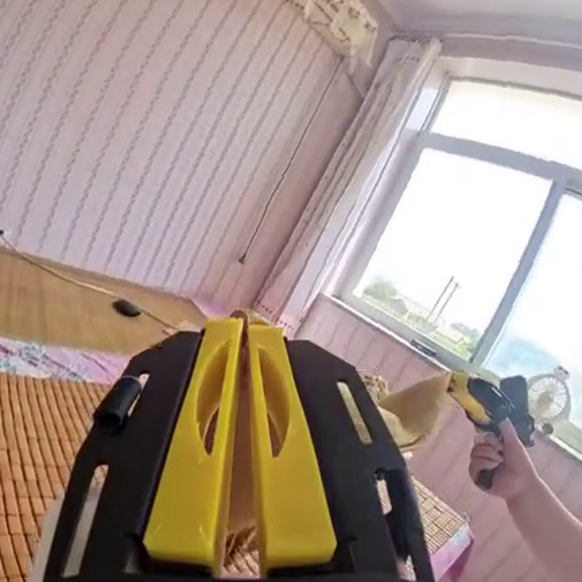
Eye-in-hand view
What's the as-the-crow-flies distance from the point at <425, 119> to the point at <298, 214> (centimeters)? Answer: 116 cm.
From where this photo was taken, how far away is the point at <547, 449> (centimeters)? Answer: 144 cm.
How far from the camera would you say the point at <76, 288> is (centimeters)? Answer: 149 cm.
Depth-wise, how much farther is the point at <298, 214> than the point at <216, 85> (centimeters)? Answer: 72 cm.
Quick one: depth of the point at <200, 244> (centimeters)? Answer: 227 cm.
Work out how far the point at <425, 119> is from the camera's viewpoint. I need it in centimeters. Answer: 251 cm.
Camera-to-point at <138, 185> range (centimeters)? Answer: 188 cm.
